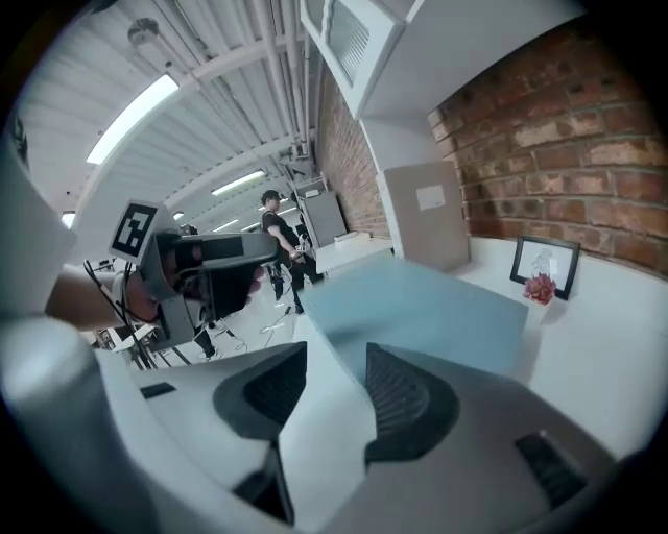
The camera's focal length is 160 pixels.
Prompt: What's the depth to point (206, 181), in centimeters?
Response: Estimated at 239.0 cm.

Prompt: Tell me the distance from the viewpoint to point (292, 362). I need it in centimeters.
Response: 8.0 cm.

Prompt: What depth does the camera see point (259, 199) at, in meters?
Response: I'd say 3.859 m.

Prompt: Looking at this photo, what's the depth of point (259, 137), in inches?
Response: Around 86.0 in.

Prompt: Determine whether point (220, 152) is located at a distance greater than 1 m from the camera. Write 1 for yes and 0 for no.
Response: 1

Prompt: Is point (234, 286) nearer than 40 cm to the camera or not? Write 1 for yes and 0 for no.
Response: 1

